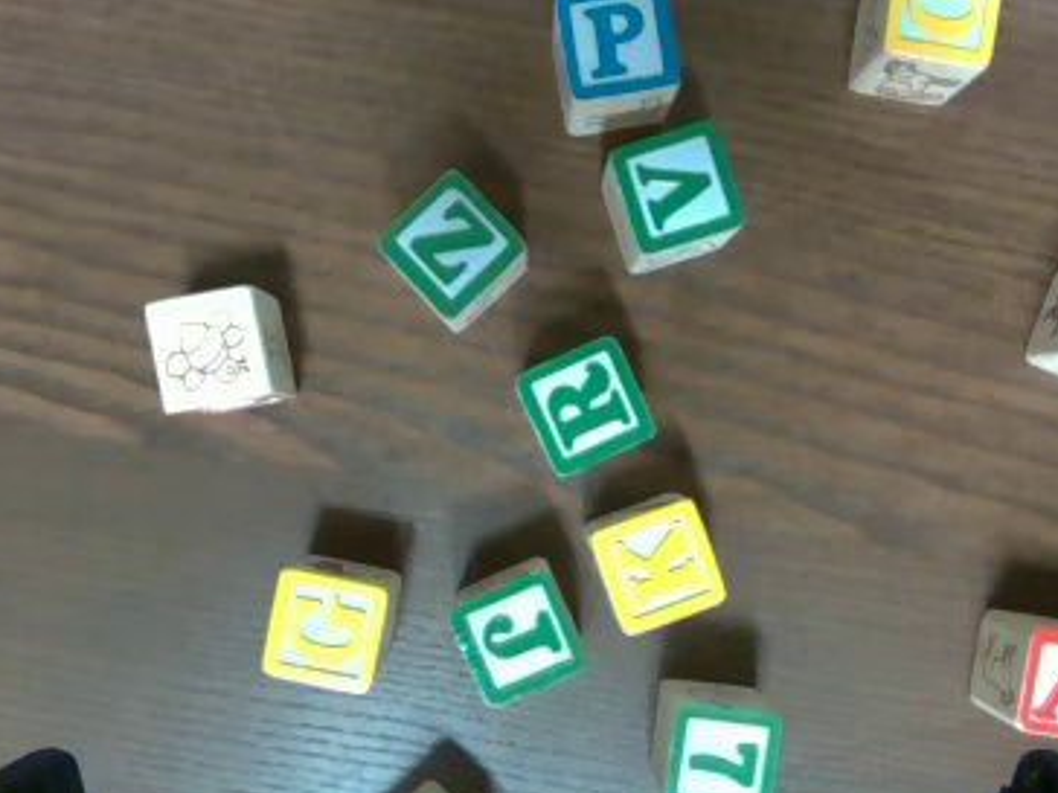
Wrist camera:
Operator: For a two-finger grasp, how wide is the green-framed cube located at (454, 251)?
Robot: roughly 33 mm
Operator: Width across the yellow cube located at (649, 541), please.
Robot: roughly 30 mm
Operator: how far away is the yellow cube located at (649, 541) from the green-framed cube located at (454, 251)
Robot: Roughly 94 mm in a straight line.
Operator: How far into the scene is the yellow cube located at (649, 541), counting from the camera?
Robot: Around 256 mm.
